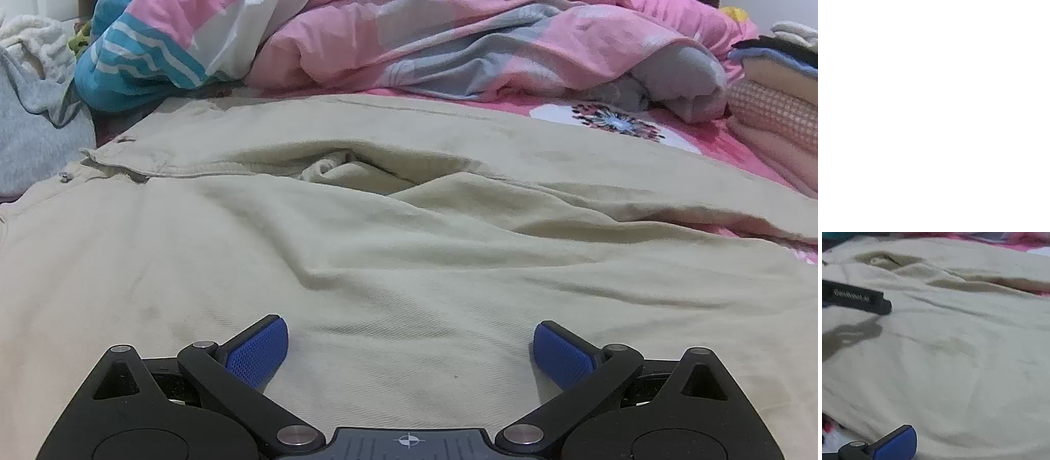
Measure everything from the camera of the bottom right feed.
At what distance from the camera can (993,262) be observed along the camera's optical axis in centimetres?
44.0

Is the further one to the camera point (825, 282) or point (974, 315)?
point (974, 315)

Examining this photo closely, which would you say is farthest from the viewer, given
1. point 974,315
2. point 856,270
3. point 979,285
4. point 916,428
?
point 856,270

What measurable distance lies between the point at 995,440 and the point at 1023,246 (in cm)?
51.1

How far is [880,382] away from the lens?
0.219 meters

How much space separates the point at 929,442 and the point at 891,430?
30 millimetres

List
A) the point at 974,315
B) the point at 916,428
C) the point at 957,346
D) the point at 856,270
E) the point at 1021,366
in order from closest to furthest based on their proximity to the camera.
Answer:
the point at 916,428
the point at 1021,366
the point at 957,346
the point at 974,315
the point at 856,270

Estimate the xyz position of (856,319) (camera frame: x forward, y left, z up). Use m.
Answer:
(0.304, 0.090, 0.030)

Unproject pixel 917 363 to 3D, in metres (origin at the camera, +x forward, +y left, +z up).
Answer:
(0.229, 0.015, -0.014)

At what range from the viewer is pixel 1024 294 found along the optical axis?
30.5 centimetres

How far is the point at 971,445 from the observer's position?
0.161m

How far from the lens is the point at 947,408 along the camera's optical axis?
0.186 metres

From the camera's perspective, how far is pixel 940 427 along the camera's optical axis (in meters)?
0.175

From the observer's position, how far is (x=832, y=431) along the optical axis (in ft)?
0.675

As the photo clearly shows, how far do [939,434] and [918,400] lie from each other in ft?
0.112

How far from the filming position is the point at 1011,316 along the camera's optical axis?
0.895ft

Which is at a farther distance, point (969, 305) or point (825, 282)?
point (969, 305)

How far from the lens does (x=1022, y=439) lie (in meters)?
0.155

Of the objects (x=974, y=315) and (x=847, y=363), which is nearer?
(x=847, y=363)

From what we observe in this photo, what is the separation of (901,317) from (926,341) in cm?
5.9

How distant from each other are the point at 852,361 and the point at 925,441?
0.112 metres

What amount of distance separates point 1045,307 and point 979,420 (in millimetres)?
162

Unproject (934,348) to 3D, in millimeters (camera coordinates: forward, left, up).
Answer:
(243, 1, -2)
